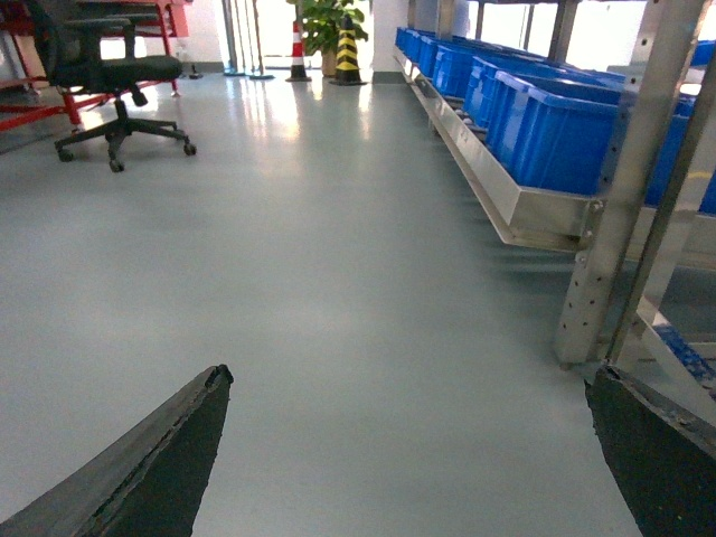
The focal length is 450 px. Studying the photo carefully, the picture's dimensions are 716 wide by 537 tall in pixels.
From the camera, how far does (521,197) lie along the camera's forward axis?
0.77 meters

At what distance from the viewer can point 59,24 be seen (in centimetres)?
187.1

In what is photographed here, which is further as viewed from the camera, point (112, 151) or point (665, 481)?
point (112, 151)

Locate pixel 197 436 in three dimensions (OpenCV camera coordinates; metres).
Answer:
(-0.033, 0.031, 0.087)

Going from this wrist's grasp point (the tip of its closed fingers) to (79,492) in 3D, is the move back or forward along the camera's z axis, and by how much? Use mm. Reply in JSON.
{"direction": "back", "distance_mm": 35}

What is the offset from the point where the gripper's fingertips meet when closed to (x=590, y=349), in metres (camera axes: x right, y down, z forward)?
(0.438, 0.115, 0.786)

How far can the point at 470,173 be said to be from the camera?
1102mm

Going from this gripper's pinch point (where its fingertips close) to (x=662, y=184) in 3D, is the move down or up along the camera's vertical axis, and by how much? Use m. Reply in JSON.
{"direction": "up", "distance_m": 0.198}

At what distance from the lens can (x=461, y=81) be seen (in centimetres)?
156.8

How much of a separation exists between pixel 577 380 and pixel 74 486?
0.97 meters

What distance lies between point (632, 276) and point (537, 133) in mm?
374

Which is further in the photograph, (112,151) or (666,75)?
(112,151)

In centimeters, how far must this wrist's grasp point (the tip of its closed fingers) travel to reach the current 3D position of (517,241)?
79.9

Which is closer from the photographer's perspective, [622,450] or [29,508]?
[29,508]

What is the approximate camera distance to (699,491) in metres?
0.07

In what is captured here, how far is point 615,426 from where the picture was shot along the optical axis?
89 millimetres

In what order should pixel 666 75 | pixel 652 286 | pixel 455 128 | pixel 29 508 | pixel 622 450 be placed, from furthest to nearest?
pixel 455 128, pixel 652 286, pixel 666 75, pixel 622 450, pixel 29 508

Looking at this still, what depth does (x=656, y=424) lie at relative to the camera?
7.8 cm

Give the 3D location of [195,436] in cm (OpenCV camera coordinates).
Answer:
(-3.3, 3.0, 8.7)

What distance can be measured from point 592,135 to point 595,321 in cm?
33.8

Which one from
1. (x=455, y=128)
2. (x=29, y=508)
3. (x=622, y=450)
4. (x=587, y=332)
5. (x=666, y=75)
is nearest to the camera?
(x=29, y=508)

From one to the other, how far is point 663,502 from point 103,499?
0.299ft

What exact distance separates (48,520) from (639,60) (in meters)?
0.80

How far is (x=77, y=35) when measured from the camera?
6.386 feet

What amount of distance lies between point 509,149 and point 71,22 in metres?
1.84

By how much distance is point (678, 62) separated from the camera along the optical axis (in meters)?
0.61

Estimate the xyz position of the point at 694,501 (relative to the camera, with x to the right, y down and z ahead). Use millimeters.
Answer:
(52, 35, 71)
